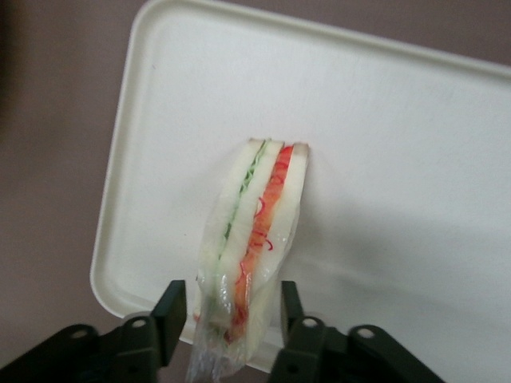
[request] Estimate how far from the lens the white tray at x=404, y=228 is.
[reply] around 0.230 m
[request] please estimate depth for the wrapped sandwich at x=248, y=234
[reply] around 0.172 m
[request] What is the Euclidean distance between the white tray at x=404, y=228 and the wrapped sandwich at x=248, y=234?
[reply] around 0.128 m
